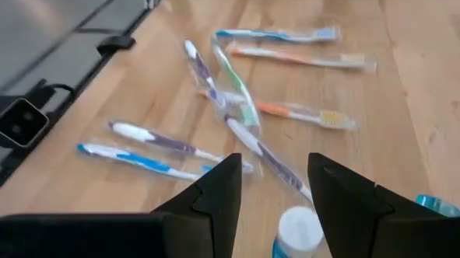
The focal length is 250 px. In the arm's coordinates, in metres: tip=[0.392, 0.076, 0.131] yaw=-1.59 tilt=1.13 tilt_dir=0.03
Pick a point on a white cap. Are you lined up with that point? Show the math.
White cap: pixel (300, 228)
Where the gripper would land, going straight down: (278, 251)
Error right in the image ≈ 0.011 m
Error up in the image ≈ -0.014 m (as if seen from straight overhead; perspective puts the point's pixel above the landing spot)
Image right, in the arm's axes = (cos(yaw), sin(yaw)) = (cos(-1.59), sin(-1.59)) = (-0.019, -1.000)
Image up, in the arm's axes = (-sin(yaw), cos(yaw)) = (1.000, -0.019)
Move = error right × image right + error up × image up = 0.011 × (-0.019, -1.000) + (-0.014) × (1.000, -0.019) = (-0.014, -0.011) m
Target = tip + move = (0.392, 0.076) + (-0.014, -0.011) = (0.378, 0.065) m
Distance to move = √((-0.014)² + (-0.011)²) = 0.018 m
Lined up (within 0.02 m)? 0.018 < 0.02, so yes
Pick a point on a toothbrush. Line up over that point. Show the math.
Toothbrush: pixel (125, 129)
Where the gripper would land, going straight down: (278, 251)
Error right in the image ≈ -0.162 m
Error up in the image ≈ 0.126 m
Image right, in the arm's axes = (cos(yaw), sin(yaw)) = (cos(-1.59), sin(-1.59)) = (-0.019, -1.000)
Image up, in the arm's axes = (-sin(yaw), cos(yaw)) = (1.000, -0.019)
Move = error right × image right + error up × image up = -0.162 × (-0.019, -1.000) + 0.126 × (1.000, -0.019) = (0.129, 0.160) m
Target = tip + move = (0.392, 0.076) + (0.129, 0.160) = (0.521, 0.236) m
Distance to move = √(0.129² + 0.160²) = 0.206 m
Lined up already (within 0.02 m)? 0.206 ≥ 0.02, so no
